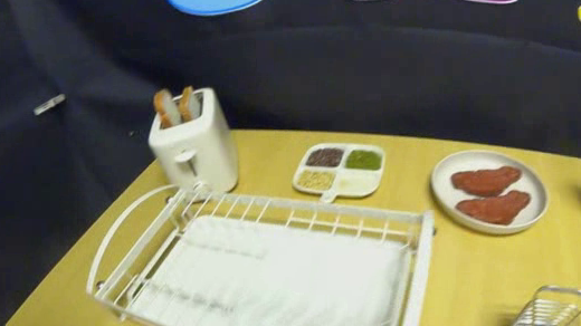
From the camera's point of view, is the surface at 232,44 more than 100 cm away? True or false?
false

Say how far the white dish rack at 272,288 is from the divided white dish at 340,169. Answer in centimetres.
29.6 cm

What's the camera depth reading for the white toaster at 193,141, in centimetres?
58.6 cm

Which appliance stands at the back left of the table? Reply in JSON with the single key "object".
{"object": "toaster"}

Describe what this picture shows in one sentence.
A light wooden table in front of a dark cloth holds a white toaster with bread in it, a white wire rack, a divided dish of colored contents and a plate with two reddish-brown pieces that look like meat.

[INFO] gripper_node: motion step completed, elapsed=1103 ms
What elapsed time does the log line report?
1103 ms

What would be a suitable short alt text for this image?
Tabletop with toaster, rack and food items

